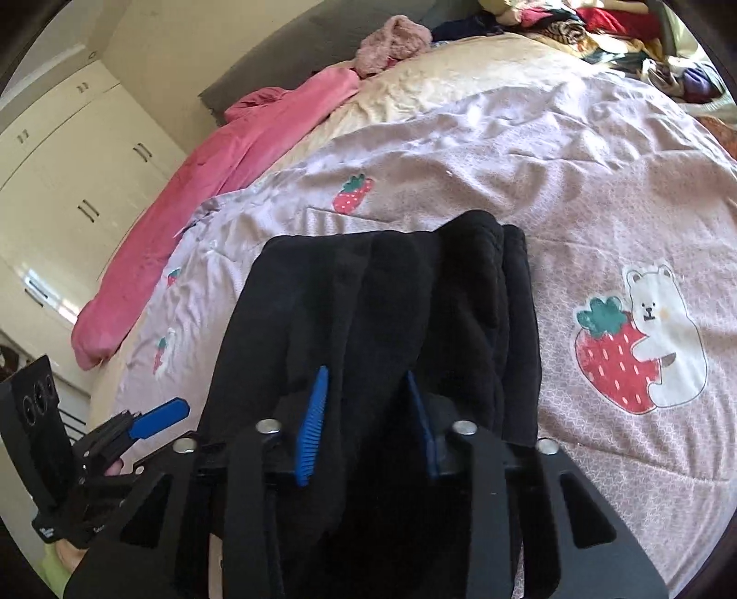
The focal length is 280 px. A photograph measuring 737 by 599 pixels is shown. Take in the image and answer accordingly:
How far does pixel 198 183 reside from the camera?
71.4cm

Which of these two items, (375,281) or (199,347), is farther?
(199,347)

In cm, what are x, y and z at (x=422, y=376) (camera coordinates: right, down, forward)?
(2.3, 3.0, 11.2)

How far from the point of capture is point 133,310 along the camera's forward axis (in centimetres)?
71.9

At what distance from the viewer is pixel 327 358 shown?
127 mm

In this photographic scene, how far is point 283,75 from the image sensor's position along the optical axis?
1381 millimetres

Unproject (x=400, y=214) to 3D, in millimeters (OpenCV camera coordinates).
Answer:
(31, -80, 246)

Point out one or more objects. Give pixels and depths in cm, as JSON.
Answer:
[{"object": "black garment", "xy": [391, 294], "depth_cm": 13.7}]

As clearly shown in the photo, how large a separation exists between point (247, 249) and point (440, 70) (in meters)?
0.737

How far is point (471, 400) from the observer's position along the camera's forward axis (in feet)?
0.330

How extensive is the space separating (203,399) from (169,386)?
112mm

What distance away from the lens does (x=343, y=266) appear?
6.33 inches

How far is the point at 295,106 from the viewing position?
0.736m

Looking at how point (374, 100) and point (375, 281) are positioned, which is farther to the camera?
point (374, 100)

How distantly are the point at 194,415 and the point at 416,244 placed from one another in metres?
0.285

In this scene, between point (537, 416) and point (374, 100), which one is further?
point (374, 100)

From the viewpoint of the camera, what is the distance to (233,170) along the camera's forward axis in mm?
726

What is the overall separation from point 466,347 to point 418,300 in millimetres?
33
